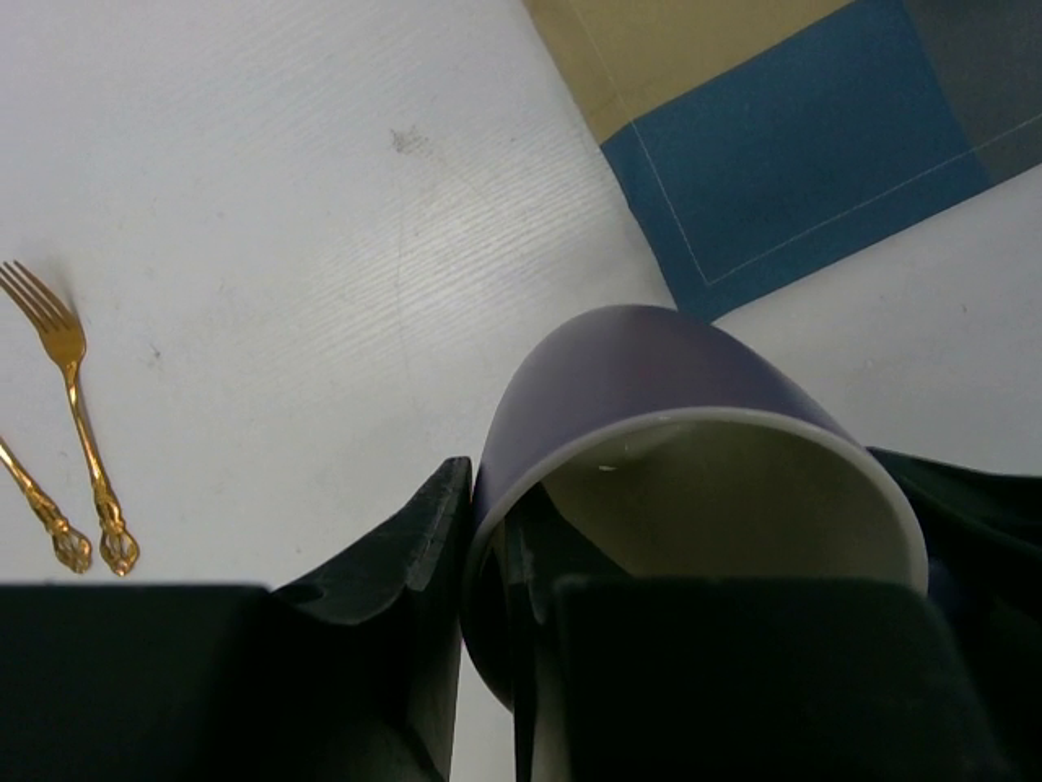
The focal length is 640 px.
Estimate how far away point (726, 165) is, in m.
0.318
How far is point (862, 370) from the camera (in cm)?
34.0
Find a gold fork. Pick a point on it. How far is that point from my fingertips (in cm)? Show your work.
Where the fingertips would meet: at (491, 473), depth ~ 14.9 cm
Gold fork: at (62, 338), depth ~ 36.9 cm
Forward = object depth - fingertip depth = 36.9 - 14.9 = 22.0 cm
Right of the fingertips ~ -26.0 cm
Down from the fingertips ~ -5.4 cm
Total distance = sqrt(forward**2 + right**2 + down**2) = sqrt(22.0**2 + (-26.0)**2 + (-5.4)**2) = 34.5 cm
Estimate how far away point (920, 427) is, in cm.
34.5
